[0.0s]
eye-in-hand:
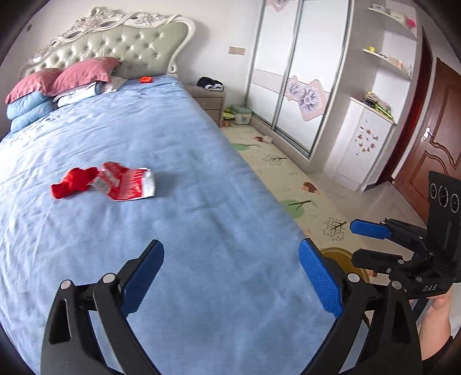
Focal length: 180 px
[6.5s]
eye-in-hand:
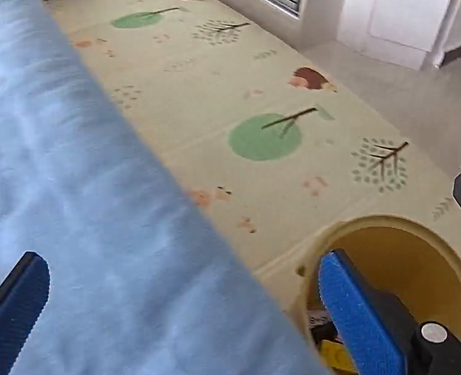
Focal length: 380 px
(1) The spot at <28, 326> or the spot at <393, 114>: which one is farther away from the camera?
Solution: The spot at <393, 114>
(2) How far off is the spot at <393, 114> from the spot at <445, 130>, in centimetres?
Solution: 21.5 cm
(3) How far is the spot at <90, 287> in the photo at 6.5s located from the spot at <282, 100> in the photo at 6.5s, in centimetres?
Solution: 101.2 cm
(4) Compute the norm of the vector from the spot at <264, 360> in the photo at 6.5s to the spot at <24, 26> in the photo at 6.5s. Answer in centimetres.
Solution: 38.4 cm
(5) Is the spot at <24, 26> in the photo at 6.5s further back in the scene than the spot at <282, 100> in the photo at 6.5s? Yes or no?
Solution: No
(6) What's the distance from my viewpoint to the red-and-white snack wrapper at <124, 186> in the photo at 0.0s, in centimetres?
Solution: 26.8 cm
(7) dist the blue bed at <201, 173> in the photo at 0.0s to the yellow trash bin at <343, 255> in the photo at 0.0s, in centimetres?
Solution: 57.7 cm
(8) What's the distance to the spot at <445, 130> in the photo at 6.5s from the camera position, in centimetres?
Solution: 115.6 cm
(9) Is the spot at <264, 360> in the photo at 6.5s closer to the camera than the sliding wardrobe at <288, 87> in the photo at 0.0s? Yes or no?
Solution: Yes
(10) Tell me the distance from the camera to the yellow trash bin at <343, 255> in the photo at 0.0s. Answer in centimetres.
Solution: 53.3 cm
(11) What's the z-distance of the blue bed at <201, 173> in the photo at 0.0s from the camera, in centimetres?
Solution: 34.0 cm
